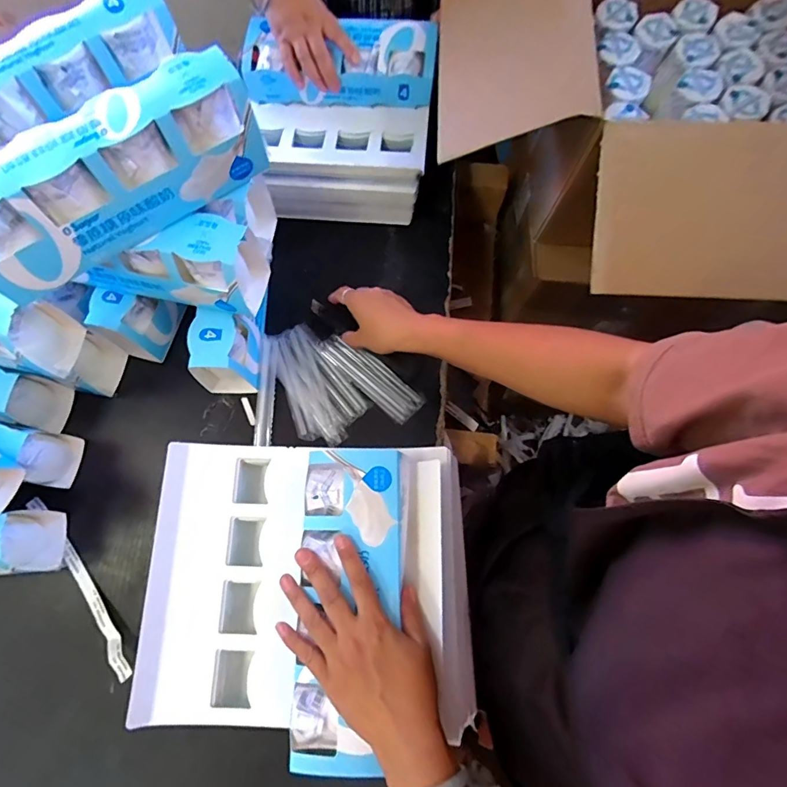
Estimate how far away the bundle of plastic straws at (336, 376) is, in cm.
58.8
